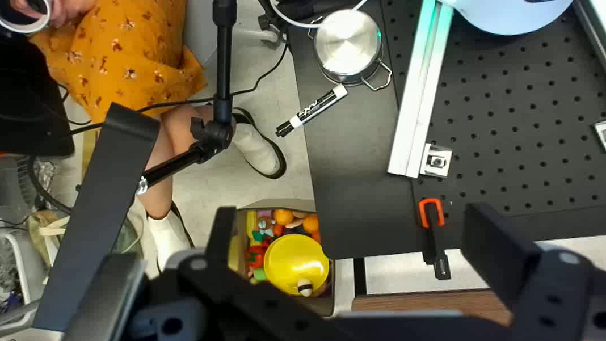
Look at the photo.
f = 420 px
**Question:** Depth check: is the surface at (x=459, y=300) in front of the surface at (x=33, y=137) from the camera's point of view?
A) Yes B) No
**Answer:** A

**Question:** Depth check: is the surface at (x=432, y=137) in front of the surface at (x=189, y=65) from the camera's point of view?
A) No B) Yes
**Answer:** B

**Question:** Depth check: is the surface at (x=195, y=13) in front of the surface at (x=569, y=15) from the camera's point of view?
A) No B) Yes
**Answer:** A

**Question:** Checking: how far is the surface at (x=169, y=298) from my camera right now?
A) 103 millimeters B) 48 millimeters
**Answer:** A

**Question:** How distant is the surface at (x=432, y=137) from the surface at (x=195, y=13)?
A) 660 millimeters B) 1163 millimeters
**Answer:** A

